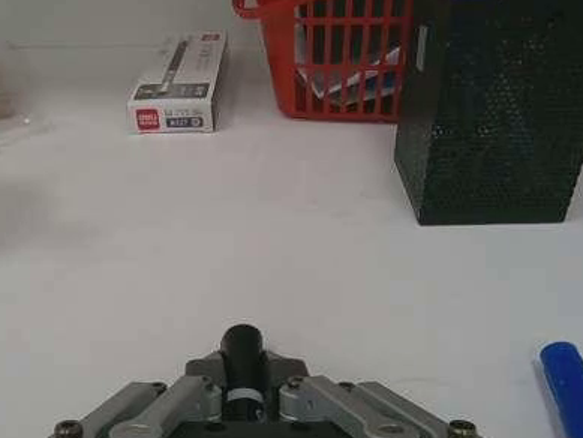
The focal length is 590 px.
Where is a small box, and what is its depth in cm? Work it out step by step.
Position in the image: (173, 96)
Opposite edges: (137, 82), (218, 82)
Apparent size = 218 - 137 = 81 px
Physical size ~ 5.8 cm
Depth = focal length * physical size / apparent size = 590 * 5.8 / 81 = 42.2 cm
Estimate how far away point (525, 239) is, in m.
0.281
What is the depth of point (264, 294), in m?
0.263
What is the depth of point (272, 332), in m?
0.244
